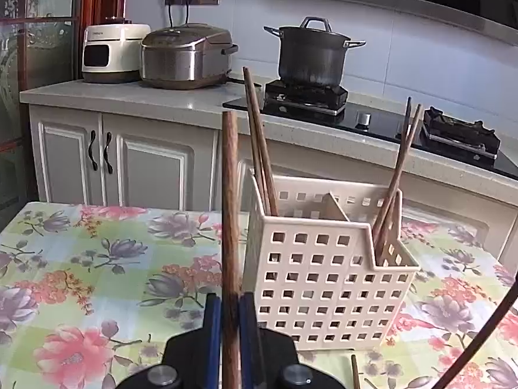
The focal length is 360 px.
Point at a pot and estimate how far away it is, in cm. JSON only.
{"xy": [312, 55], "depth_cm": 88.4}
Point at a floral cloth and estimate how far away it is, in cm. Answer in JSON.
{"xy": [77, 297], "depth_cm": 36.6}
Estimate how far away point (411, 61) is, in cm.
106.4
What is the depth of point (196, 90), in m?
1.095
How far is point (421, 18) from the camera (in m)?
0.983
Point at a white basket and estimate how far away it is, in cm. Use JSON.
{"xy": [315, 279], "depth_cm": 28.3}
